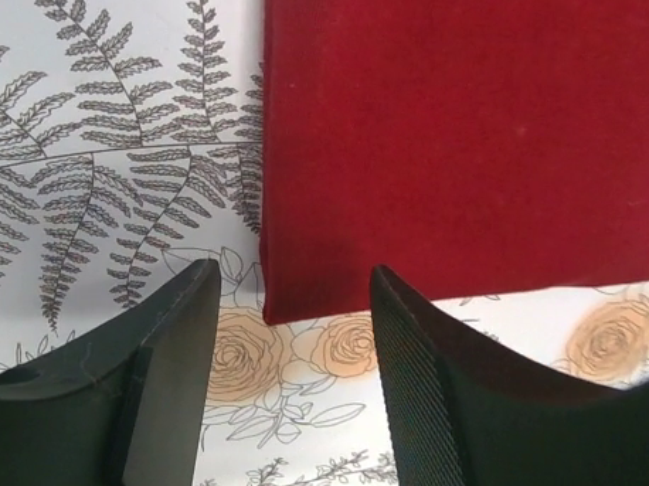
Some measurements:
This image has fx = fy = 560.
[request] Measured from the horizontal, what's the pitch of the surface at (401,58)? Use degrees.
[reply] 4°
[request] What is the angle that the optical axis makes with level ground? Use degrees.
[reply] 59°
